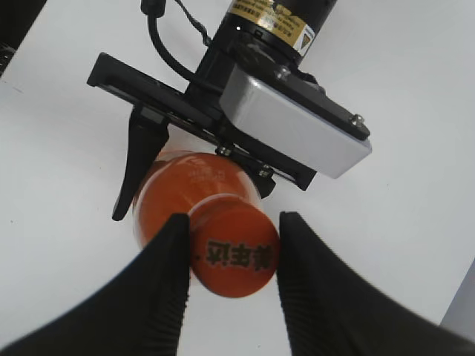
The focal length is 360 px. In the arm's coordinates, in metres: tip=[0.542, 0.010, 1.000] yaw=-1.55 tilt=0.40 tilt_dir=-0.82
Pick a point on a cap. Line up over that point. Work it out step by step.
Cap: at (236, 253)
Spot straight below the gripper: (235, 240)
Offset right in the picture: about -0.004 m
Offset up in the picture: about 0.001 m
Picture right, in the arm's axes = (cos(yaw), sin(yaw)) = (cos(-1.55), sin(-1.55)) = (0.021, -1.000)
Picture up, in the arm's axes = (-sin(yaw), cos(yaw)) = (1.000, 0.021)
Move = offset right * picture right + offset up * picture up = -0.004 * (0.021, -1.000) + 0.001 * (1.000, 0.021) = (0.001, 0.004) m
Goal = tip + move = (0.542, 0.010) + (0.001, 0.004) = (0.543, 0.014) m
Length of the move = sqrt(0.001^2 + 0.004^2) = 0.004 m
Already lined up (within 0.02 m)? 0.004 < 0.02, so yes
